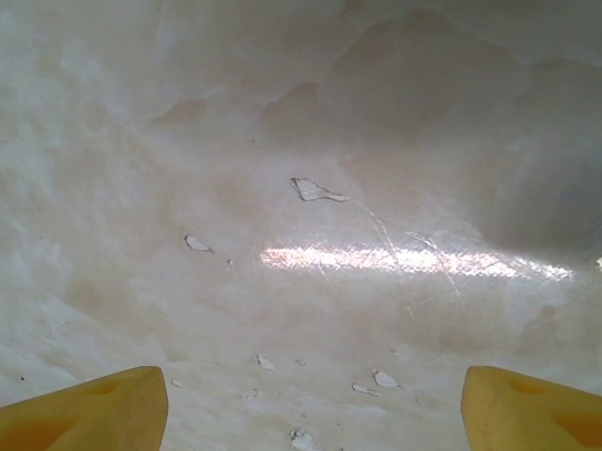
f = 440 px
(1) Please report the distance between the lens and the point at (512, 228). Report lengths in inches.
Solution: In this image, the depth of the point at (512, 228) is roughly 4.4 inches.
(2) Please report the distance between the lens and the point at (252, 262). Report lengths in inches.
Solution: In this image, the depth of the point at (252, 262) is roughly 6.0 inches.
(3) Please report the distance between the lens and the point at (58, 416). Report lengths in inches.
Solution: In this image, the depth of the point at (58, 416) is roughly 2.8 inches.
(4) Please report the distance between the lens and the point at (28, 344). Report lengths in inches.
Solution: In this image, the depth of the point at (28, 344) is roughly 9.5 inches.
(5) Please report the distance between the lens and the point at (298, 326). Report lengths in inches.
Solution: In this image, the depth of the point at (298, 326) is roughly 6.1 inches.
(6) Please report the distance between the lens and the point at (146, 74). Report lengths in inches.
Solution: In this image, the depth of the point at (146, 74) is roughly 5.3 inches.
